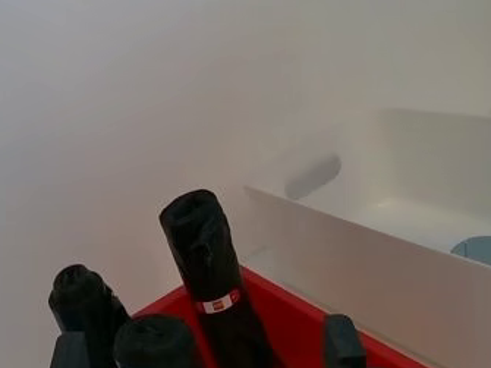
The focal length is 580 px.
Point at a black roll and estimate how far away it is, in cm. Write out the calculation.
Pixel: (194, 220)
Opposite edges: (193, 300), (242, 280)
Apparent size = √((242 - 193)² + (300 - 280)²) = 53 px
Physical size ≈ 3.9 cm
Depth = focal length × physical size / apparent size = 580 × 3.9 / 53 = 42.7 cm
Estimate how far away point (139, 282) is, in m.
0.574
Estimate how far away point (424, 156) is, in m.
0.579
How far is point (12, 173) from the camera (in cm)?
49.3
